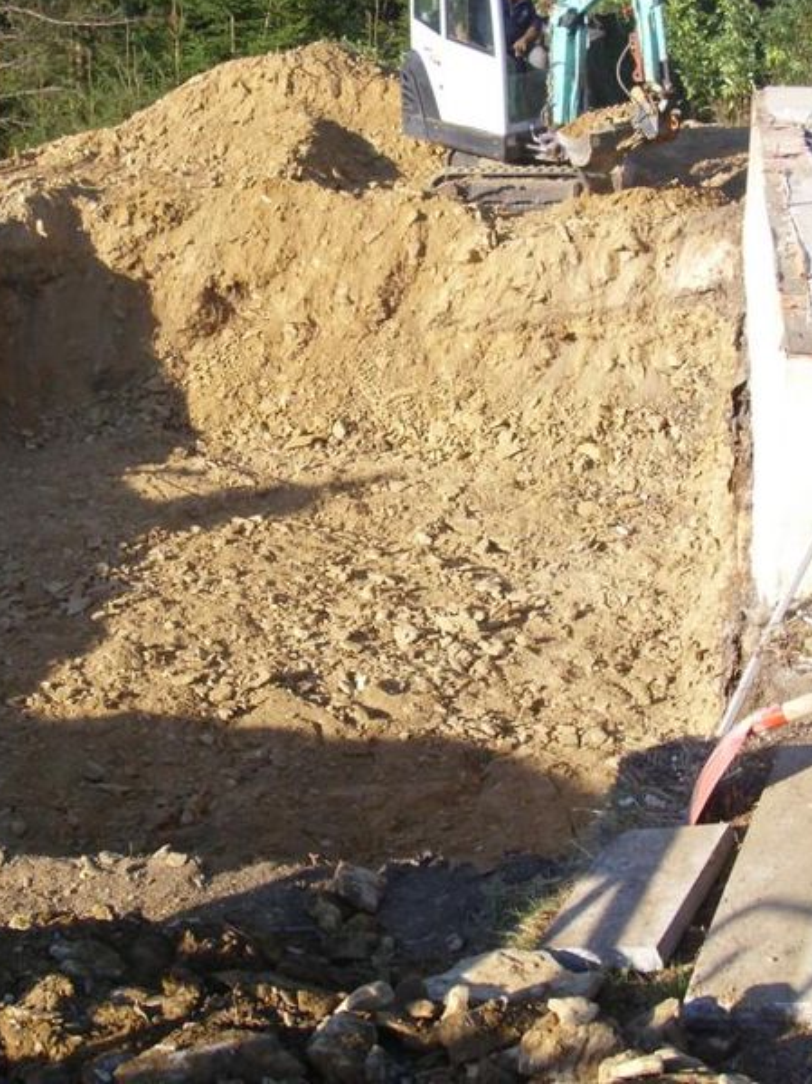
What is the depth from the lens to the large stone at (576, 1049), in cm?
430.5
